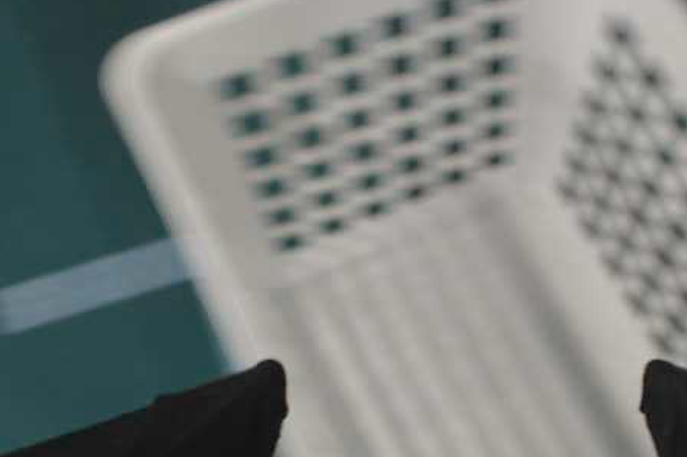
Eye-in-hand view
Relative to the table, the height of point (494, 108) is four centimetres.
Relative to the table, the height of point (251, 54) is eleven centimetres.
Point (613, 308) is zero centimetres above the table.
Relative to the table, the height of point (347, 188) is three centimetres.
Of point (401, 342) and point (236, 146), point (236, 146) is higher.
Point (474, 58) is seven centimetres above the table.
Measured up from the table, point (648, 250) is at four centimetres.
